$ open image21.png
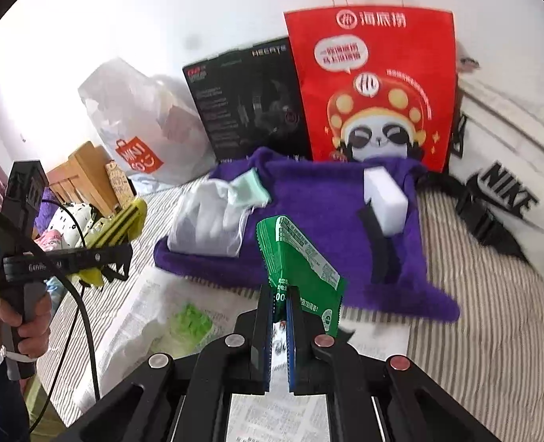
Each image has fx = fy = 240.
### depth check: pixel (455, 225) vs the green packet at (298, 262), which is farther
pixel (455, 225)

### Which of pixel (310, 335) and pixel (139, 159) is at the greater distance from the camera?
pixel (139, 159)

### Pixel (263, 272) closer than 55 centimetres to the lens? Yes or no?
yes

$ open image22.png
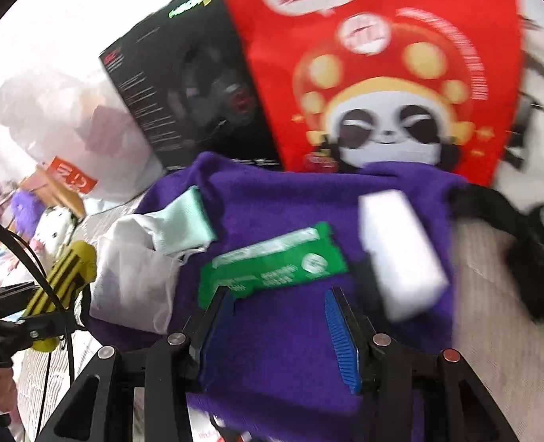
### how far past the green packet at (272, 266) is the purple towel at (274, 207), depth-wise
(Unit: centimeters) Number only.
4

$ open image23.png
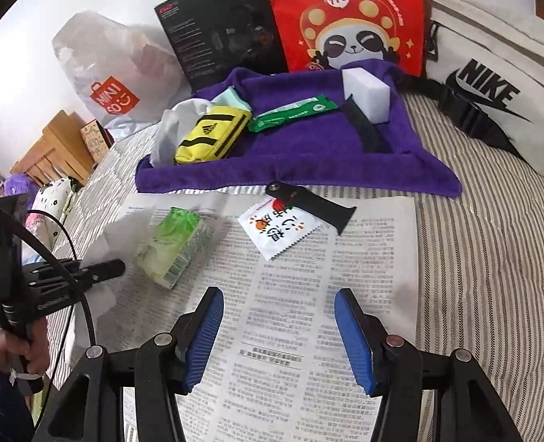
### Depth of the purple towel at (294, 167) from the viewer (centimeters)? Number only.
23

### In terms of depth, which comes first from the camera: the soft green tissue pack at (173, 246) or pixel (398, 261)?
pixel (398, 261)

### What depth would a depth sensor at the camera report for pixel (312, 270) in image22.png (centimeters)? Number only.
19

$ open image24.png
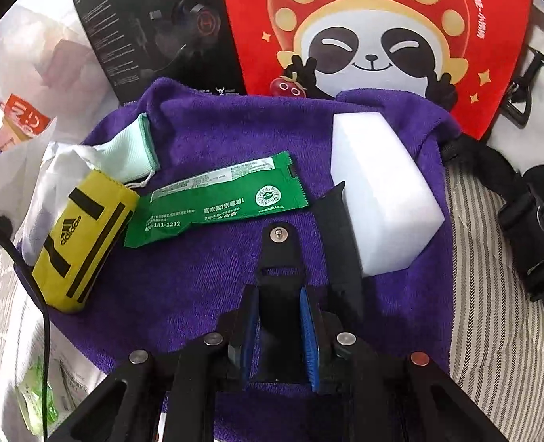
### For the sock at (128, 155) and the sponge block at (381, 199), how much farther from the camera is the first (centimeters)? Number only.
10

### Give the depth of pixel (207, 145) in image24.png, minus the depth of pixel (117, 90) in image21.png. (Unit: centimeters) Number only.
-12

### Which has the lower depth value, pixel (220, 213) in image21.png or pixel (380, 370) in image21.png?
pixel (380, 370) in image21.png

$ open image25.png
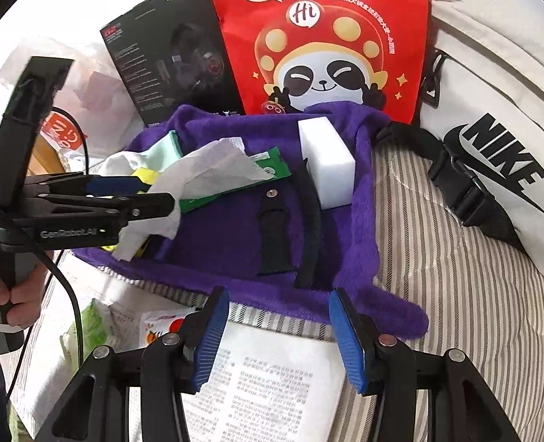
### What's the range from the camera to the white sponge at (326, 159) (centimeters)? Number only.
18

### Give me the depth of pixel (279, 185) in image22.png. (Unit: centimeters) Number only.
23

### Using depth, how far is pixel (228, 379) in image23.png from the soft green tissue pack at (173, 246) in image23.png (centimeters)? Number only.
13

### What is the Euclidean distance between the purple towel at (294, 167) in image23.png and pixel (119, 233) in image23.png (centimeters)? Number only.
19

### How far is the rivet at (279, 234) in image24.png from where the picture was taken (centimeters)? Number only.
14

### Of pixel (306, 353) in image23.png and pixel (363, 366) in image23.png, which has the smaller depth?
pixel (363, 366) in image23.png

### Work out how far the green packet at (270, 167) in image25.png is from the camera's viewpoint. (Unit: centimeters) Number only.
26

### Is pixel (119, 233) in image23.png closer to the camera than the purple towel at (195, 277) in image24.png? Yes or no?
no

